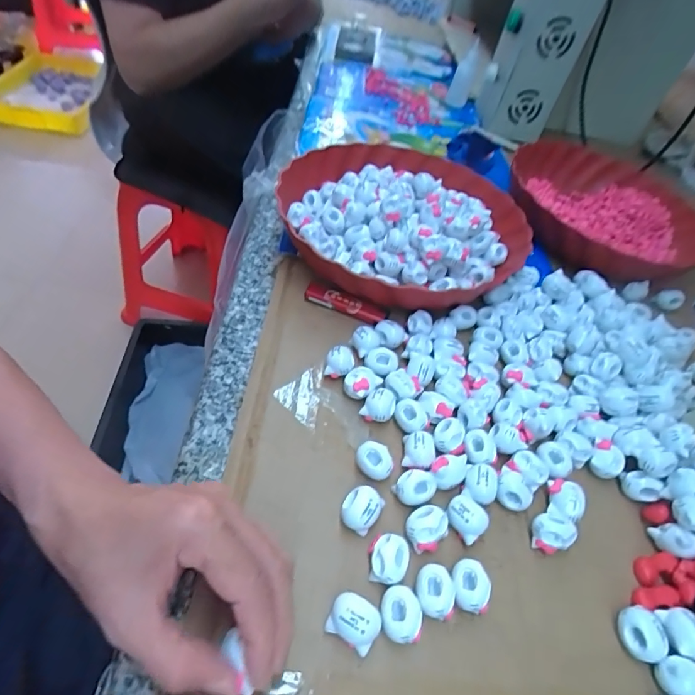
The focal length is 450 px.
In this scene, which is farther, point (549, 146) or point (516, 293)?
point (549, 146)

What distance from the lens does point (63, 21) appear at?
1.985 meters

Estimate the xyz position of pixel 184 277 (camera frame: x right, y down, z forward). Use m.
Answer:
(-0.526, -0.226, 1.444)

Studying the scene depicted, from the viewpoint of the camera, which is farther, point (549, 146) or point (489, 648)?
point (549, 146)

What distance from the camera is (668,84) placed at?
738 mm

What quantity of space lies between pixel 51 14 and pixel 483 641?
8.953ft

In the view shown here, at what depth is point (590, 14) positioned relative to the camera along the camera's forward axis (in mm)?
581

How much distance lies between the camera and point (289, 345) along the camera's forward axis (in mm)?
369

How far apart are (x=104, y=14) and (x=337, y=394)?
69.9cm

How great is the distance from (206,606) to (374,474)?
120mm

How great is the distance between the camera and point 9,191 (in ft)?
5.663

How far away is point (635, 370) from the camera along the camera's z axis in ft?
1.174

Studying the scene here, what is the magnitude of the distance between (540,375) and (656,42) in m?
0.631

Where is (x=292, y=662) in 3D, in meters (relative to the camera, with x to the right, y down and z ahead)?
(-0.028, 0.159, 0.227)

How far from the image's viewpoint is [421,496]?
0.925ft

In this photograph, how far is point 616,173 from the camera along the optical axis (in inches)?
23.84

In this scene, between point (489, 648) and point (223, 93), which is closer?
point (489, 648)

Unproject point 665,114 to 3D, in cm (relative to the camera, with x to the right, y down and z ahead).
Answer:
(57.4, -42.0, 80.8)

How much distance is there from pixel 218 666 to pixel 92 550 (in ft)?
0.242

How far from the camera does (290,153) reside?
547mm

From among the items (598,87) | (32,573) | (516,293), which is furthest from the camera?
(598,87)

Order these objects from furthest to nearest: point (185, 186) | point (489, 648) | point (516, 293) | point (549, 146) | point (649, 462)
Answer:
point (185, 186) > point (549, 146) > point (516, 293) > point (649, 462) > point (489, 648)

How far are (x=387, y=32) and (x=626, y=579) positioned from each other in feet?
3.711
